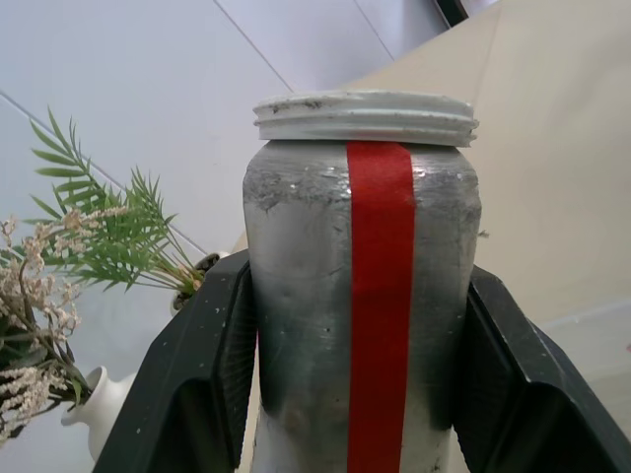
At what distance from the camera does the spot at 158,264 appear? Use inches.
It's roughly 18.0 inches from the lens.
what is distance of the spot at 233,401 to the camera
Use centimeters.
Roughly 6.7 centimeters from the viewpoint.
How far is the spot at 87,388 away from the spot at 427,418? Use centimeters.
I get 30.5 centimeters.
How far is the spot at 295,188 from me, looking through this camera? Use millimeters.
Estimated at 63 millimeters.
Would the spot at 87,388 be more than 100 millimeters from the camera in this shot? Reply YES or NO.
YES
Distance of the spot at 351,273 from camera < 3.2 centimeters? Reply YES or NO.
NO
